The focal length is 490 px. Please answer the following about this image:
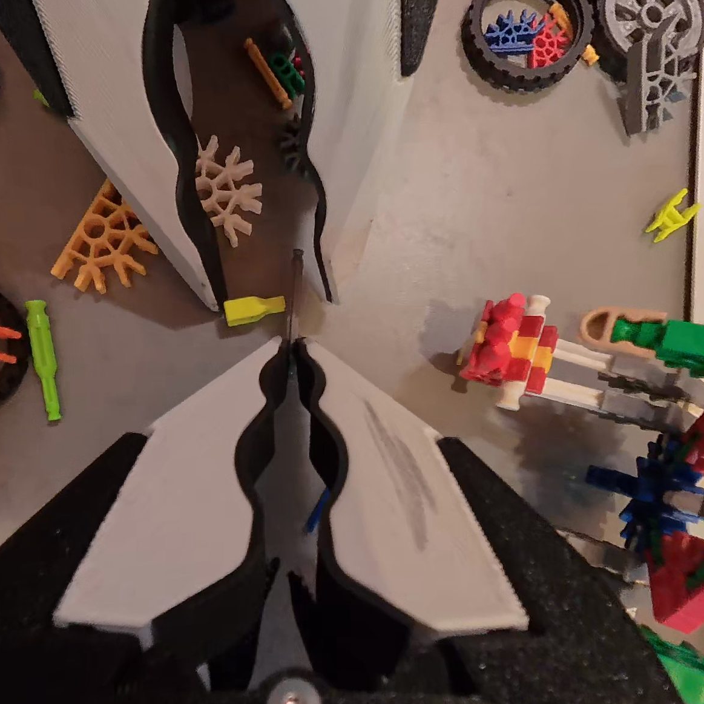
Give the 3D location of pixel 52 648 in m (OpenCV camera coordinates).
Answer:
(-0.037, 0.037, 0.053)

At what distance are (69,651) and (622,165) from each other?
22.4cm

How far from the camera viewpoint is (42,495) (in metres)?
0.137

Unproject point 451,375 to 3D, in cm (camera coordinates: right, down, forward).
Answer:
(3.3, 0.9, 17.4)

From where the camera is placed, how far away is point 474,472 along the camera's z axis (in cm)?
9.0

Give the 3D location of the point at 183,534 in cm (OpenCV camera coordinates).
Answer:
(-2.6, 2.8, 7.0)

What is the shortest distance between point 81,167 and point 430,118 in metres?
0.121

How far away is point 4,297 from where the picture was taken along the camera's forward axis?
14.0cm

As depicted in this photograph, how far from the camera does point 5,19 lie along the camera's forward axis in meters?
0.098

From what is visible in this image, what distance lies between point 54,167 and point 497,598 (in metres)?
0.173

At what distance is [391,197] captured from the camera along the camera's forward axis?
0.179 meters

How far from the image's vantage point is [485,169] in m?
0.189

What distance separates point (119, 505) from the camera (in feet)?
0.243

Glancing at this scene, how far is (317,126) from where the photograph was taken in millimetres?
114

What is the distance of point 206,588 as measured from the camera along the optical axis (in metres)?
0.062
